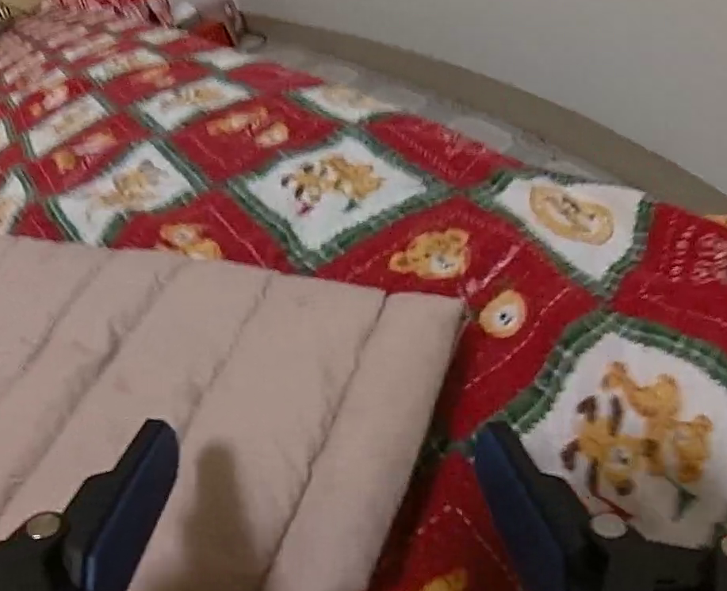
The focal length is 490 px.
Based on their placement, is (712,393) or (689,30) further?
(689,30)

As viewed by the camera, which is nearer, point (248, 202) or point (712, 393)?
point (712, 393)

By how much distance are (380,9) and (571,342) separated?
1.269 metres

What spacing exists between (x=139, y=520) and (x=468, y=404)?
106mm

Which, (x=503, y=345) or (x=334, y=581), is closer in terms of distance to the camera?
(x=334, y=581)

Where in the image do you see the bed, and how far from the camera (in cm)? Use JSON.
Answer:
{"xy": [691, 332], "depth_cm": 15.1}

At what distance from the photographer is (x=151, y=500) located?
0.283 feet

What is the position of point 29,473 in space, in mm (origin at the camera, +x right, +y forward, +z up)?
(-110, 126, -59)

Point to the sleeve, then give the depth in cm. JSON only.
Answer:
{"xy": [208, 395], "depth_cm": 14.1}

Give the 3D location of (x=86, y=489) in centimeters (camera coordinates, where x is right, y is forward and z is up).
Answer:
(-5.1, 7.5, -3.6)

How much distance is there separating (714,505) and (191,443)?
163mm

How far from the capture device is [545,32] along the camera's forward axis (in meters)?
0.872

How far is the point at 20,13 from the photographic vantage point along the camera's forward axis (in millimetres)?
941

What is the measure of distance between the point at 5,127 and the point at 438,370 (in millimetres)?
536

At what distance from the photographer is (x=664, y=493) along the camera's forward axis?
119mm

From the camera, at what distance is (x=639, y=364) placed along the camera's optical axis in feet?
0.484

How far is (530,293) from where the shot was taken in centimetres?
17.5

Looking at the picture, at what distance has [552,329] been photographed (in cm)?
16.3

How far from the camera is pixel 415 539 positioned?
0.415 ft
